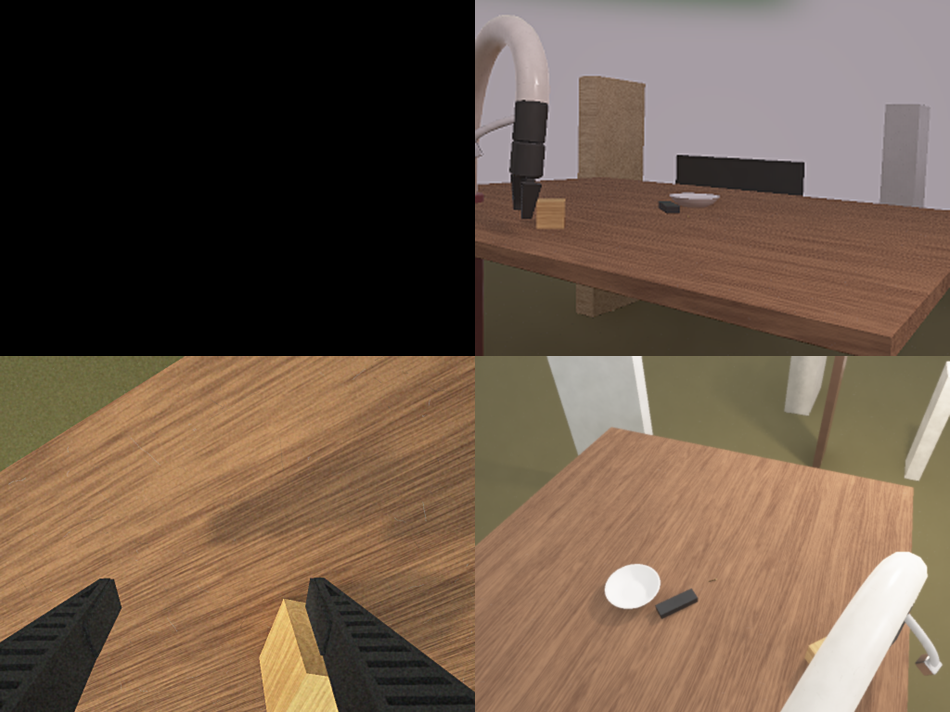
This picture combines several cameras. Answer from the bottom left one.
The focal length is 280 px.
Q1. What's the depth of the block at [294, 665] in this frame?
[a] 2.4 in
[b] 5.2 in
[c] 0.5 in
[d] 1.1 in
A1. [b]

Q2. what depth is the spot at pixel [242, 462] at
[a] 3.6 in
[b] 5.1 in
A2. [b]

Q3. 10 in: is the spot at pixel [360, 384] farther than that from the camera?
[a] Yes
[b] No
A3. [b]

Q4. Now determine: the spot at pixel [326, 429] or the spot at pixel [173, 558], which is farther from the camera?
[a] the spot at pixel [173, 558]
[b] the spot at pixel [326, 429]
A4. [a]

Q5. Which is at less depth: the spot at pixel [296, 568] or the spot at pixel [214, 484]?
[a] the spot at pixel [296, 568]
[b] the spot at pixel [214, 484]
A5. [b]

Q6. Let me check the distance from the spot at pixel [173, 558] to the block at [294, 665].
[a] 5.0 in
[b] 3.2 in
A6. [b]

Q7. Tell me how far it is between the spot at pixel [214, 484] and the spot at pixel [242, 462]. Use inches.
A7. 0.7 in.

